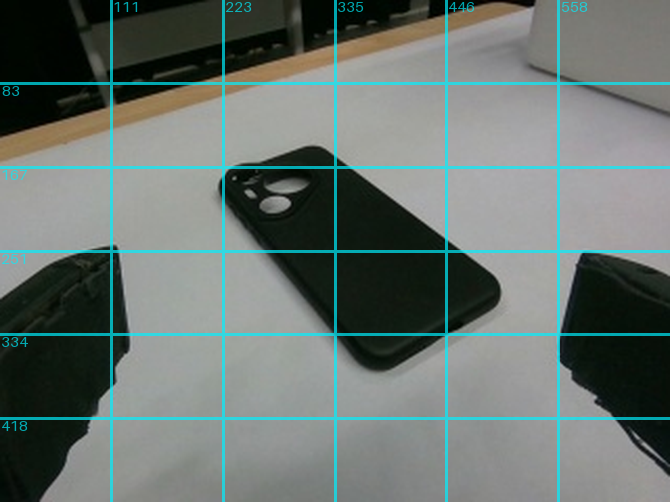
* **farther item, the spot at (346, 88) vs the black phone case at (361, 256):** spot at (346, 88)
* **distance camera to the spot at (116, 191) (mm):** 289
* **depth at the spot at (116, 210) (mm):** 274
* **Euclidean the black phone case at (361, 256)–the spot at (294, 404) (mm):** 82
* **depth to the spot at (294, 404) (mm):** 177
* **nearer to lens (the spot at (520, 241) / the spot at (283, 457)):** spot at (283, 457)
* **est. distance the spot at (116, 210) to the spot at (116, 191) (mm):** 22
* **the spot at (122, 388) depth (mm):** 182
